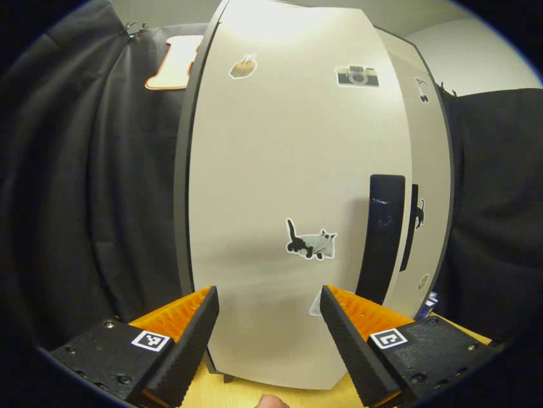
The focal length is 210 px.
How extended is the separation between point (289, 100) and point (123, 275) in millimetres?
703

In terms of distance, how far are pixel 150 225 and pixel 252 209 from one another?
49.6 cm

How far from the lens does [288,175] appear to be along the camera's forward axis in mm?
208

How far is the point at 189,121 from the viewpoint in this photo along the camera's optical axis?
224 mm

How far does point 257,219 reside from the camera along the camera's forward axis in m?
0.216

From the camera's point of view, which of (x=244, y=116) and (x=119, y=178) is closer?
(x=244, y=116)

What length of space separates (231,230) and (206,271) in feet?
0.232

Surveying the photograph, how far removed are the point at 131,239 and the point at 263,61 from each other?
640 millimetres

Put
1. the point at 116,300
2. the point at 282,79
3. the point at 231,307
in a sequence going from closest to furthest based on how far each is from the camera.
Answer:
the point at 282,79 < the point at 231,307 < the point at 116,300

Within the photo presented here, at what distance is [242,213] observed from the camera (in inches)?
8.56

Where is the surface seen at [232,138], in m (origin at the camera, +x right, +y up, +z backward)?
(-0.043, 0.081, -0.212)

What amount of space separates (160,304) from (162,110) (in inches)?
29.33

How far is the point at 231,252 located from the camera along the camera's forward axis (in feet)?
0.733

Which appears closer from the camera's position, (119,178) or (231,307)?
(231,307)

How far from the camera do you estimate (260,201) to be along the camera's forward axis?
21.4cm

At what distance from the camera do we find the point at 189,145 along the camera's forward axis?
0.741 ft

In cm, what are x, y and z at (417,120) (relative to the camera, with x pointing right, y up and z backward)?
(24.9, 15.8, -25.9)

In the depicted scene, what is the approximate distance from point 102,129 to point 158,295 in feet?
2.154

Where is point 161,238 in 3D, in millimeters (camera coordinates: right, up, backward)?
(-342, -122, -575)

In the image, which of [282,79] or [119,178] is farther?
[119,178]

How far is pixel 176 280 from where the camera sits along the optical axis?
0.601 metres

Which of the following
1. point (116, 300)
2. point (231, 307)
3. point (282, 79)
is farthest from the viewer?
point (116, 300)

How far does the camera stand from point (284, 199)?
211 mm
